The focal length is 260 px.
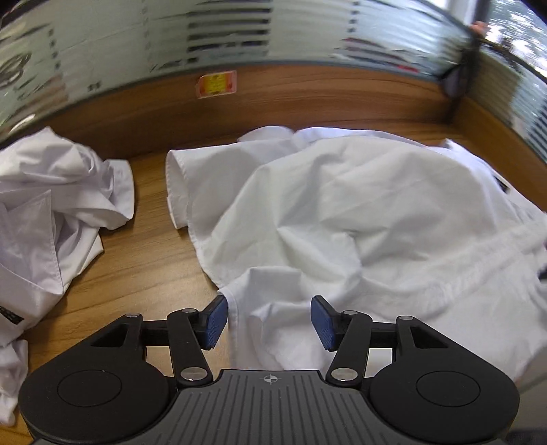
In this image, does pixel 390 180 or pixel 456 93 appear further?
pixel 456 93

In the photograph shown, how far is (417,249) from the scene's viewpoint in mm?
263

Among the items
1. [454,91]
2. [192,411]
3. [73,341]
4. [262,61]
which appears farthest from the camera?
[454,91]

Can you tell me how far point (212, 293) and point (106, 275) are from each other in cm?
12.2

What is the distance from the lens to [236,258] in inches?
9.55

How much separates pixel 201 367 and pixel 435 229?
303 mm

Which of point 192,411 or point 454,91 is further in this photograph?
point 454,91

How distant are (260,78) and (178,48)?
5.67 inches

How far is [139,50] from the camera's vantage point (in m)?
0.262

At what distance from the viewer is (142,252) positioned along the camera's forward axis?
25.2 centimetres

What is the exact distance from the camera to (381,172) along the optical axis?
25.6 centimetres

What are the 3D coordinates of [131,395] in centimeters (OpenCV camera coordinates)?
(-3.4, 3.9, 4.6)

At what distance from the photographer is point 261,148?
281 mm

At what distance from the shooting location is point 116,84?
278 mm

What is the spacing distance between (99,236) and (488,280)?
498mm

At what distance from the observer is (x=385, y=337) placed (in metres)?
0.085

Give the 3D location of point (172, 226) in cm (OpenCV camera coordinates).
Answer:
(-11.4, -1.2, 27.7)

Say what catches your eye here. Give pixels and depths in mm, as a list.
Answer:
- white shirt [359, 212]: 249 mm
- cuffed sleeve [177, 185]: 272 mm
- crumpled white garment [58, 212]: 212 mm
- wooden table [143, 274]: 237 mm
